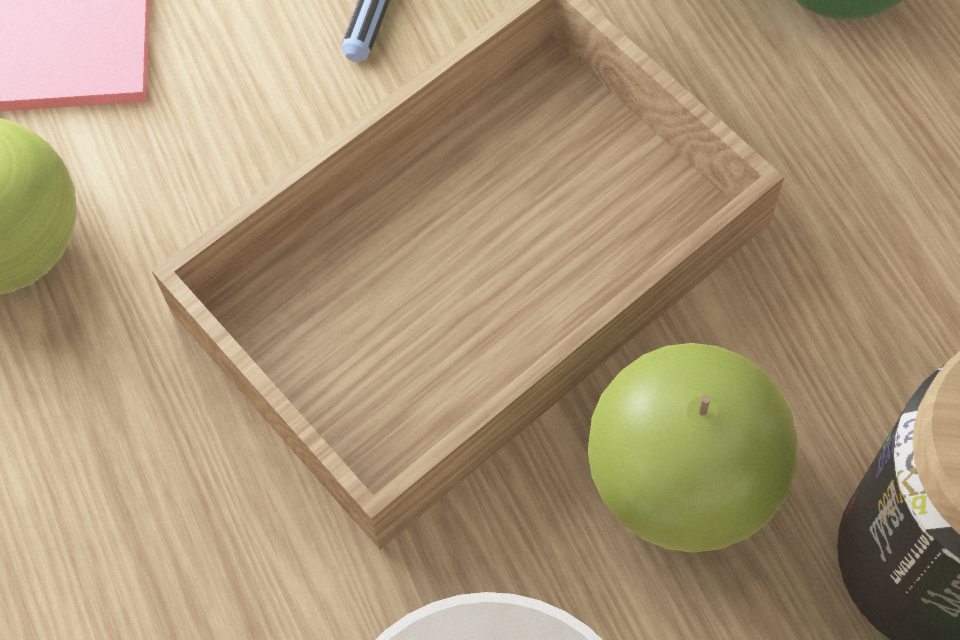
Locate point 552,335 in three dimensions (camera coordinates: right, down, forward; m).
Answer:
(0.025, 0.005, 0.540)

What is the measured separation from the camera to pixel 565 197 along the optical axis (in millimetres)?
563

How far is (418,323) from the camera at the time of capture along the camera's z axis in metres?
0.54

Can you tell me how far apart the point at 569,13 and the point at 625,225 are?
8.1cm

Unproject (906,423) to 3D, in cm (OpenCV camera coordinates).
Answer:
(11.6, 2.8, 42.5)

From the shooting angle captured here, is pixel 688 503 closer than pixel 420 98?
Yes

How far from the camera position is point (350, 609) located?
1.652ft

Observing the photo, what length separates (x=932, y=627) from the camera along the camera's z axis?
0.46 m

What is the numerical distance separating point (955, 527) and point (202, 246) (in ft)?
0.85

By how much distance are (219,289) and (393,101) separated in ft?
0.30

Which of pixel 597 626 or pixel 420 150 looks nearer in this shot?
pixel 597 626

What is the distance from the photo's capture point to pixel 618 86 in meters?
0.57

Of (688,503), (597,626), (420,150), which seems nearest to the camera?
(688,503)

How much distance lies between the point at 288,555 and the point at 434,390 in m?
0.07

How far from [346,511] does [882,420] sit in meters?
0.18

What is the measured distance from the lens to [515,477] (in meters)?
0.52

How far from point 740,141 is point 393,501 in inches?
6.82

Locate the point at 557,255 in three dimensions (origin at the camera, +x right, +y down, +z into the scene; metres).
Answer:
(0.027, -0.023, 0.553)

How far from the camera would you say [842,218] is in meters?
0.56

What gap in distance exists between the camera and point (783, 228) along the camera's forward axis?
0.56 meters

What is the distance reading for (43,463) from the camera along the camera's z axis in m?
0.53

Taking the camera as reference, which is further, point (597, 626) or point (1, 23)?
point (1, 23)

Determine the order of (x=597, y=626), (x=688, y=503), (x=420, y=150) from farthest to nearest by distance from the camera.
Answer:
(x=420, y=150) > (x=597, y=626) > (x=688, y=503)
